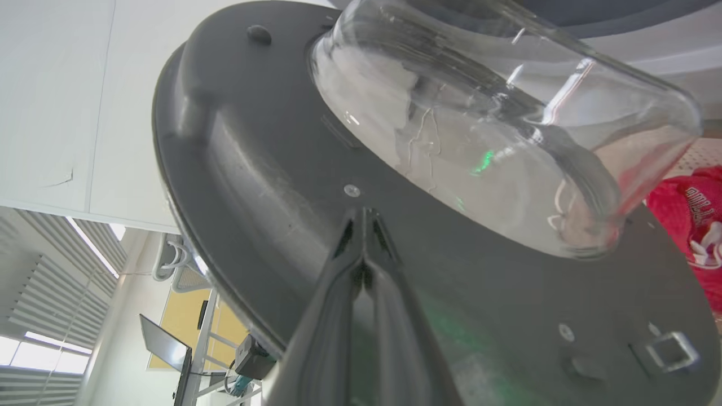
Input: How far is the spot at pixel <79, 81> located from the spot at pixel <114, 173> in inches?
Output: 10.3
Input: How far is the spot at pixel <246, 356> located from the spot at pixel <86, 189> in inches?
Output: 37.6
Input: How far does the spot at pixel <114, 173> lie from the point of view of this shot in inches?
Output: 32.1
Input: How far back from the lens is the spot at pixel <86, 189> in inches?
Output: 33.5
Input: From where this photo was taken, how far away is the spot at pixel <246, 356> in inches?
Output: 11.1
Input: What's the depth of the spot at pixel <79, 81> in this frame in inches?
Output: 26.7
